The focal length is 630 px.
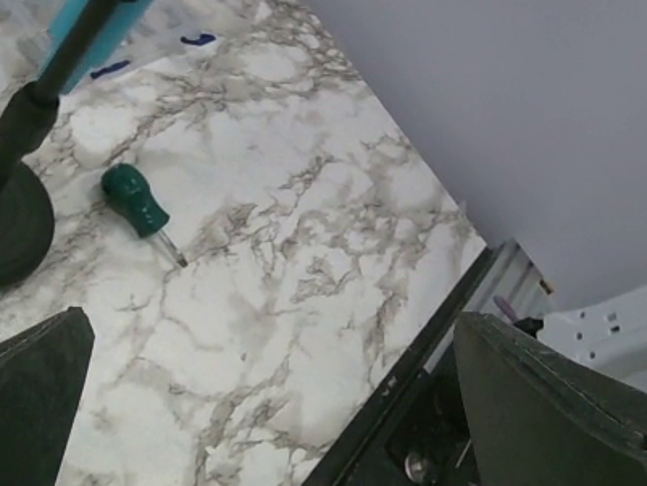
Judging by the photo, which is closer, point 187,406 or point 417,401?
point 187,406

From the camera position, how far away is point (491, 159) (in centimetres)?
82.5

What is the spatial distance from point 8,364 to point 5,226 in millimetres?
354

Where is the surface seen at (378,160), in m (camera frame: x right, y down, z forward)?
(0.065, -0.098, 0.761)

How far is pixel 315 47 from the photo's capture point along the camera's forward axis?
781 mm

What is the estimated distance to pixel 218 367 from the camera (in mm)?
500

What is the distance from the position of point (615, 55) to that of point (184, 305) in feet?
1.769

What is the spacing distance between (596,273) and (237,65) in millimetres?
521

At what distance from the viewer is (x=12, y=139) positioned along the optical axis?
0.318 m

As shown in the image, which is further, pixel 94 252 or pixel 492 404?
pixel 94 252

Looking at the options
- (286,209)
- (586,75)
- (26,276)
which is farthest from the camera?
(586,75)

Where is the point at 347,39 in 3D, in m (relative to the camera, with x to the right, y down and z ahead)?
(0.032, -0.272, 0.851)

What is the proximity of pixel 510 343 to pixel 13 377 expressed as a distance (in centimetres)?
9.0

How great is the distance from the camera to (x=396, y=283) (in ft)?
2.239

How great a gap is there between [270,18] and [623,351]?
0.526 m

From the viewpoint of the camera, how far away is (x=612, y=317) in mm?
497

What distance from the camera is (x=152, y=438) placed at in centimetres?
44.0

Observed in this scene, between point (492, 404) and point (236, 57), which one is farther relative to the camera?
point (236, 57)

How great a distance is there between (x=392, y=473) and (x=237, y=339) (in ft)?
0.615

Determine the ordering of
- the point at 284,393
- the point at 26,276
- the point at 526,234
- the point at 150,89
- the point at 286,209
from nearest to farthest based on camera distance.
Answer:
the point at 26,276, the point at 284,393, the point at 150,89, the point at 286,209, the point at 526,234

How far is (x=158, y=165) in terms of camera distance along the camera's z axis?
549 mm

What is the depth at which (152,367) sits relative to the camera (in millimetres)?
464

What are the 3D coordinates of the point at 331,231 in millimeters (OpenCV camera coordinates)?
(8, -11, 653)
